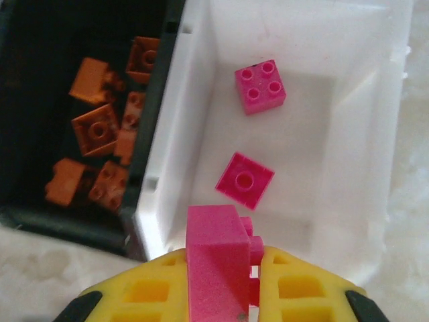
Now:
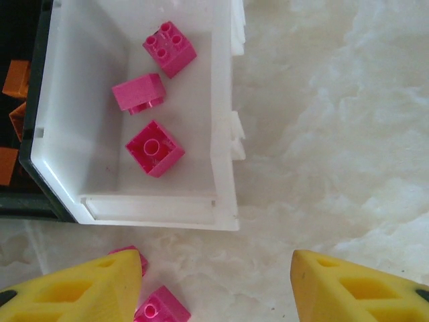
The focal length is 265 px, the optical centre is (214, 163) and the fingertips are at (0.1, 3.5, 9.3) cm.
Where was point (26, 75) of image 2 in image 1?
[103, 79]
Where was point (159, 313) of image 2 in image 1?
out of view
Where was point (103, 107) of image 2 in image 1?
[194, 139]
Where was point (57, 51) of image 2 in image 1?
[181, 88]
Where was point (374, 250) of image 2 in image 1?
out of view
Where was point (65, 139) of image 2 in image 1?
[169, 187]
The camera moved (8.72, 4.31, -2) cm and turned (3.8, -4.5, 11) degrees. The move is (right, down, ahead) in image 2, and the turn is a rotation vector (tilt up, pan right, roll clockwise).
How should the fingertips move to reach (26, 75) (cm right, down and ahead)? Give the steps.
In image 1: (103, 79)
Lens distortion: small
Corrected for the turn = (103, 79) rotated by (-3.8, 4.5, -11) degrees = (117, 120)
Parallax in x = 117 - 26 = 91 px
Pixels from centre = 117 - 214 = -97 px
Depth = (focal length * move right - pixels from centre * move ahead) / parallax = (265 * 8.72 - (-97) * (-2)) / 91 = (2310.8 - 194) / 91 = 2116.8 / 91 = 23.3 cm
Right of the camera ~ -16.8 cm
Down from the camera ~ -7.9 cm
From the fingertips = (right, down, depth) - fingertips = (-16.8, -7.9, 23.3) - (0.1, 3.5, 9.3) = (-16.9, -11.4, 14.0) cm
Between the fingers? no
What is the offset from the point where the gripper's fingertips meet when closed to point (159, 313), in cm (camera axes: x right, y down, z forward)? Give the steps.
In image 1: out of view, so can't triangulate
Depth by eye ~ 18.2 cm
Right of the camera = (x - centre x) * depth / focal length = (159 - 214) * 18.2 / 265 = -3.8 cm
Down from the camera = (y - centre y) * depth / focal length = (313 - 163) * 18.2 / 265 = 10.3 cm
From the fingertips = (right, down, depth) - fingertips = (-3.8, 10.3, 18.2) - (0.1, 3.5, 9.3) = (-3.9, 6.8, 8.9) cm
Between the fingers? no
